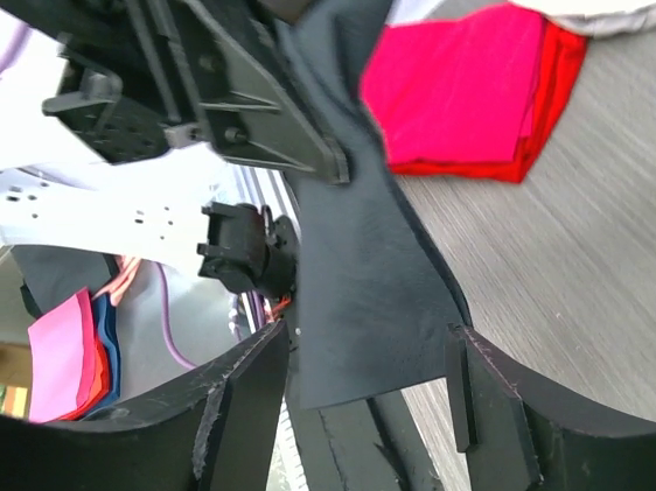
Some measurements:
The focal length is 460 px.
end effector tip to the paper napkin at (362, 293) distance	25 mm.
